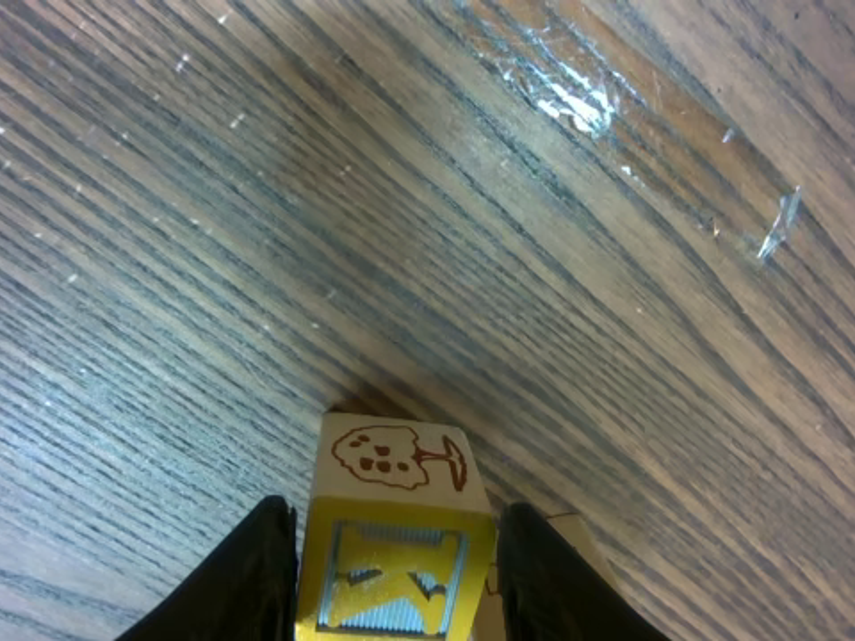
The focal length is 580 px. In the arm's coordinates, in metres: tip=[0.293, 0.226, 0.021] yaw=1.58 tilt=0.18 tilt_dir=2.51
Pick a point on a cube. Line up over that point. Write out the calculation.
Cube: at (399, 551)
Going straight down, the gripper lands at: (410, 530)
Error right in the image ≈ -0.002 m
Error up in the image ≈ 0.000 m
Image right, in the arm's axes = (cos(yaw), sin(yaw)) = (cos(1.58), sin(1.58)) = (-0.009, 1.000)
Image up, in the arm's axes = (-sin(yaw), cos(yaw)) = (-1.000, -0.009)
Move = error right × image right + error up × image up = -0.002 × (-0.009, 1.000) + 0.000 × (-1.000, -0.009) = (0.000, -0.002) m
Target = tip + move = (0.293, 0.226) + (0.000, -0.002) = (0.293, 0.224) m
Distance to move = √(0.000² + (-0.002)²) = 0.002 m
Already lined up (within 0.02 m)? 0.002 < 0.02, so yes
